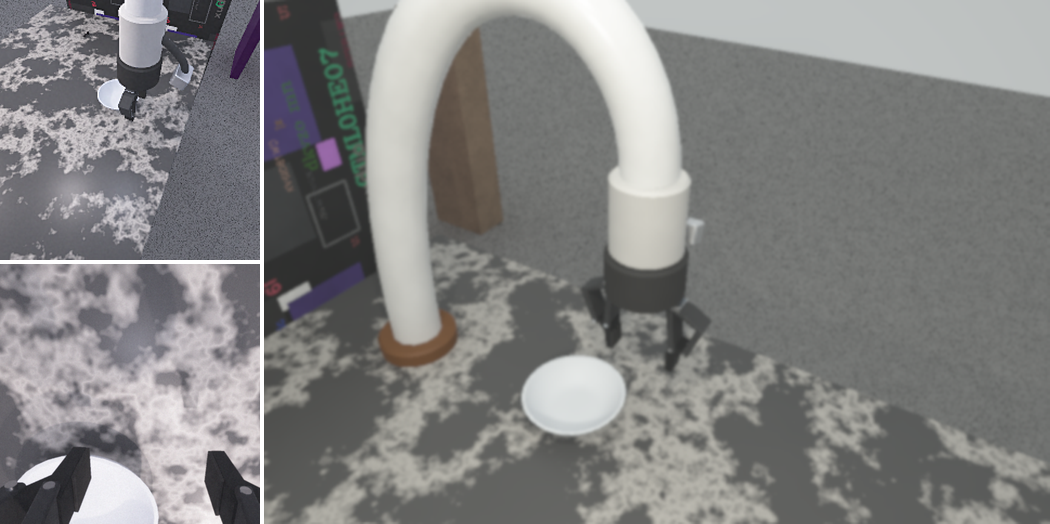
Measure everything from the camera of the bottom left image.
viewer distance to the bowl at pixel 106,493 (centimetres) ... 19
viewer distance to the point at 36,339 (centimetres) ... 16
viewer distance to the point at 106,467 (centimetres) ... 18
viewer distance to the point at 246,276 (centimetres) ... 14
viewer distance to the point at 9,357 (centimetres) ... 17
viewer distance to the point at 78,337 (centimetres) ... 16
